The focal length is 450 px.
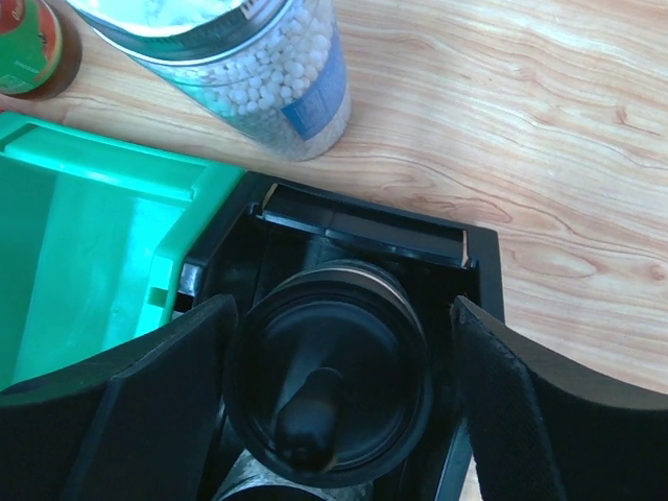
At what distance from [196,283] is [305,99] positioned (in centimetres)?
7.5

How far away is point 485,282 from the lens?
17.6cm

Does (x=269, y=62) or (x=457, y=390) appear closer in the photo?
(x=269, y=62)

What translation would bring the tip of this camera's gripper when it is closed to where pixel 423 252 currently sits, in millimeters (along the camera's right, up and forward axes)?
(37, 18, 42)

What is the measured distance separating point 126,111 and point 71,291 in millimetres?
103

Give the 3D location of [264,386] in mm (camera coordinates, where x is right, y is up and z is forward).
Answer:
(-20, -40, 132)

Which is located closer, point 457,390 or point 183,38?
point 183,38

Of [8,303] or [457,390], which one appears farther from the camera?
[8,303]

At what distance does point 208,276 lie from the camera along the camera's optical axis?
167 mm

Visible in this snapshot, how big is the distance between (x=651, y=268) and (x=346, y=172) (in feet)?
0.549

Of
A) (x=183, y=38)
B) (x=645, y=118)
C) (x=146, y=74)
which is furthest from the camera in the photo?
(x=146, y=74)

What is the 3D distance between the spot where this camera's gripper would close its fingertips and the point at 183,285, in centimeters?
5.9

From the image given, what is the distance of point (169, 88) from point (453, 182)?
160 mm

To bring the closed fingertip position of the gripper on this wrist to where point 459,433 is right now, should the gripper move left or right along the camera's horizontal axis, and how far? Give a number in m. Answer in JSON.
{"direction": "right", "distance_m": 0.042}

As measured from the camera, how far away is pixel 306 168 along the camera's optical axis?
23.9 centimetres

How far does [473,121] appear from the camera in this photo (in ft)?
0.753

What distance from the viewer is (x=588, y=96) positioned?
0.732ft

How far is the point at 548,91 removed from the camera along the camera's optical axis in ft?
0.738

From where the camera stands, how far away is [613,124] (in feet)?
0.730

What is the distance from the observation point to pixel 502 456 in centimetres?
9.3

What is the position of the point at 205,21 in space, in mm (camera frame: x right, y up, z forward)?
(-26, 46, 90)

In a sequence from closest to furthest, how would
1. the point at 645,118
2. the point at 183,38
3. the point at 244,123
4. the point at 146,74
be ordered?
the point at 183,38 < the point at 244,123 < the point at 645,118 < the point at 146,74

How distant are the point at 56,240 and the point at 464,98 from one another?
0.763ft

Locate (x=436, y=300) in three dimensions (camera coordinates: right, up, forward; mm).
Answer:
(48, -23, 207)

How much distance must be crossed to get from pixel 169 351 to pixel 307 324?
40 millimetres

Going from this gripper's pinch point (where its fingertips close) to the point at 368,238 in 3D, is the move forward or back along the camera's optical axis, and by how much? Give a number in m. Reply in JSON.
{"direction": "forward", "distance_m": 0.044}

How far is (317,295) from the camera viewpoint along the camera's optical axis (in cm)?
12.9
